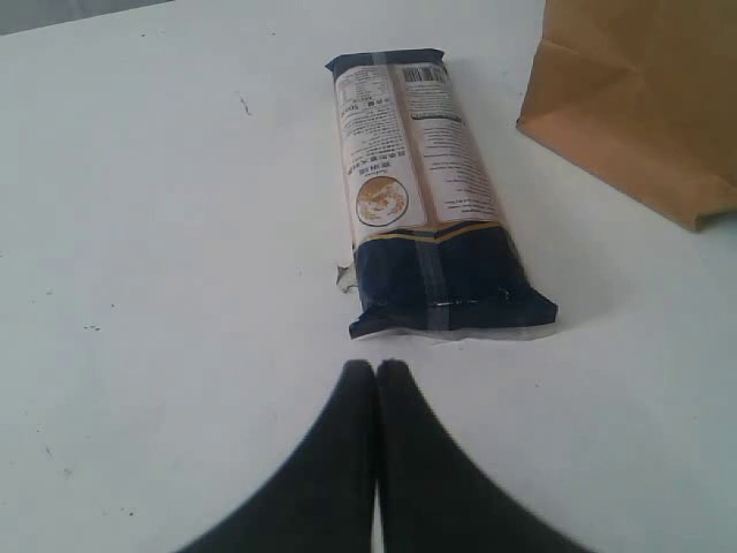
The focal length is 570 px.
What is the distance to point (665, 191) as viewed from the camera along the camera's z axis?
0.32 m

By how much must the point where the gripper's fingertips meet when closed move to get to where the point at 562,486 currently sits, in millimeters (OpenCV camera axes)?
(74, 60, 104)

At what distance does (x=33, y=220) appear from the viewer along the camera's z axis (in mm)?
366

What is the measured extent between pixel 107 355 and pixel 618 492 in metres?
0.24

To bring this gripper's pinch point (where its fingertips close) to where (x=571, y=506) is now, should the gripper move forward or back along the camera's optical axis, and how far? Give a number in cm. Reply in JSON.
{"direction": "forward", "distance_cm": 9.9}

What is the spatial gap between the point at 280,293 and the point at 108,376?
9.2 cm

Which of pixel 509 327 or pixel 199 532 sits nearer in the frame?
pixel 199 532

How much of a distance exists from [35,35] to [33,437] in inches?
19.42

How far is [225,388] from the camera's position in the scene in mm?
266

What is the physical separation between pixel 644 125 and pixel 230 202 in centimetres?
25.2

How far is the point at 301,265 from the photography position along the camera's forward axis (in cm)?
32.1

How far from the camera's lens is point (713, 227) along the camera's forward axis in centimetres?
32.1

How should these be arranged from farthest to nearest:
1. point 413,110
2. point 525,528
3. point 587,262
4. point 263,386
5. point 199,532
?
point 413,110 → point 587,262 → point 263,386 → point 199,532 → point 525,528

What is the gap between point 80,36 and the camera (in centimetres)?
57.9

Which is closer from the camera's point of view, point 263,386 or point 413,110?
point 263,386

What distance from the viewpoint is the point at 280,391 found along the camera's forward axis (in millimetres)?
263

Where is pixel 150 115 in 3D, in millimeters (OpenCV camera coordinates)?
(-173, -107, 453)

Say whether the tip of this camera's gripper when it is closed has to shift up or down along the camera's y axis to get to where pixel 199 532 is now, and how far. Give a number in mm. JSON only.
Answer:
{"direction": "down", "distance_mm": 77}

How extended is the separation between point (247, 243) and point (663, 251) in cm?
23.4

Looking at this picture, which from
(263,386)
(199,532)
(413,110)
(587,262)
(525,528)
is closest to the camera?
(525,528)

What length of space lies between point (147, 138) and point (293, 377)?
25.2 cm

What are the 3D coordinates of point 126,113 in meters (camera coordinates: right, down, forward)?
(-0.194, -0.110, 0.459)

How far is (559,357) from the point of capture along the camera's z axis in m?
0.27

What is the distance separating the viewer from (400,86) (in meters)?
0.41

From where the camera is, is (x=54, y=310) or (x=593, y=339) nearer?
(x=593, y=339)

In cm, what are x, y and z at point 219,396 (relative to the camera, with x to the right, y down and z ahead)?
(-6.9, 6.8, 26.3)

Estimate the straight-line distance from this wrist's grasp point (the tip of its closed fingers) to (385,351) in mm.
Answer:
156
